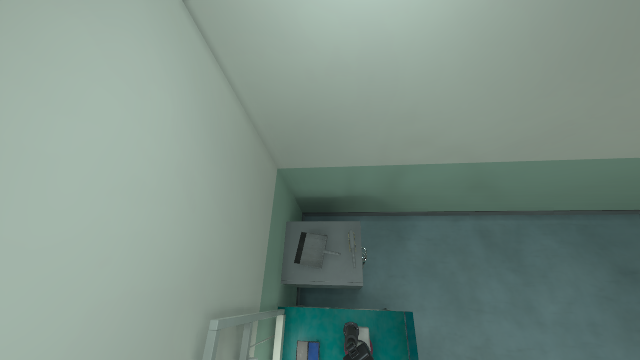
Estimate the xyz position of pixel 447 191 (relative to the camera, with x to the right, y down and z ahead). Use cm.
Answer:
(107.9, 9.7, 201.4)

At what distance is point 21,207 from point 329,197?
1.927 metres

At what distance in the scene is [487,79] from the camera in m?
0.993

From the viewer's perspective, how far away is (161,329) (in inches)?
25.45

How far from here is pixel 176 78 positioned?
0.727 m

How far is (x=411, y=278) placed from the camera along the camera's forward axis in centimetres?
230.9

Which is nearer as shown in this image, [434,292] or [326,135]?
[326,135]

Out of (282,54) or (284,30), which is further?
(282,54)

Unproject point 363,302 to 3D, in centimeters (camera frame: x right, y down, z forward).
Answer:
(41.4, 116.6, 226.5)

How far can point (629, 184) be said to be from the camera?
5.900ft

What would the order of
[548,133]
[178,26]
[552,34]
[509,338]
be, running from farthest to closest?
[509,338] > [548,133] > [552,34] > [178,26]

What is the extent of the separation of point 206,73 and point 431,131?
3.693ft

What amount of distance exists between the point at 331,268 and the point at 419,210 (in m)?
1.224

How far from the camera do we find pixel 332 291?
7.671 ft

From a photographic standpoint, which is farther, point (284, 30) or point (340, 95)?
point (340, 95)

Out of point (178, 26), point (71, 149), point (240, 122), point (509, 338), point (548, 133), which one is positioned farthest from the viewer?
point (509, 338)

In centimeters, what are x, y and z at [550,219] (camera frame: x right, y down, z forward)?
(232.4, 39.8, 240.0)

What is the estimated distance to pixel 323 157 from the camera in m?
1.586

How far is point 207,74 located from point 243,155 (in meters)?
0.402

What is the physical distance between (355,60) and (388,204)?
5.430 feet

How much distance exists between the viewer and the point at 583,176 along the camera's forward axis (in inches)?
67.31

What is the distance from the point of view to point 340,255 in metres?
1.787

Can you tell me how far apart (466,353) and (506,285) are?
0.713m
